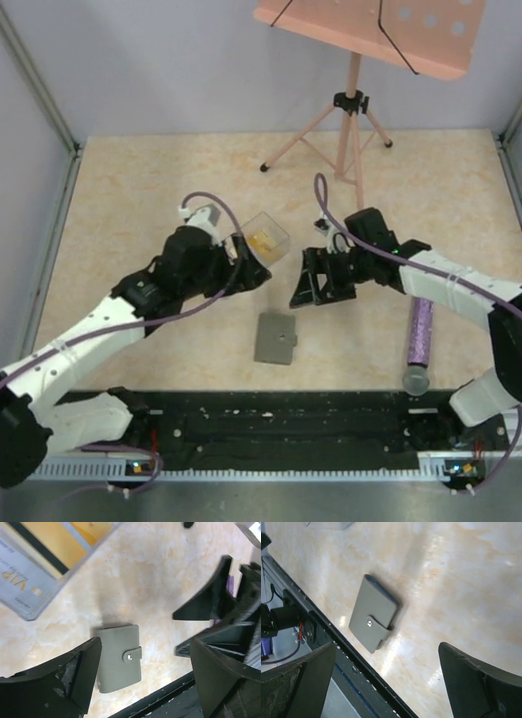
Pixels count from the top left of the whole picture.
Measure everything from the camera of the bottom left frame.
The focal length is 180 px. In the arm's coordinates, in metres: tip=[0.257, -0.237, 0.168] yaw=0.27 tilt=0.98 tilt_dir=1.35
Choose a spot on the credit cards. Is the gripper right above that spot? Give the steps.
Credit cards: pixel (49, 542)
Where the gripper would land: (87, 628)
Error right in the picture ≈ -0.052 m
Error up in the picture ≈ 0.115 m
Picture right, in the arm's axes = (cos(yaw), sin(yaw)) = (cos(0.27), sin(0.27)) = (0.964, 0.267)
Picture up, in the arm's axes = (-sin(yaw), cos(yaw)) = (-0.267, 0.964)
Move = error right × picture right + error up × picture up = -0.052 × (0.964, 0.267) + 0.115 × (-0.267, 0.964) = (-0.081, 0.097) m
Goal = tip + move = (0.257, -0.237) + (-0.081, 0.097) = (0.176, -0.140) m
Distance to move = √((-0.081)² + 0.097²) = 0.126 m
Lined up (within 0.02 m)? 0.126 ≥ 0.02, so no
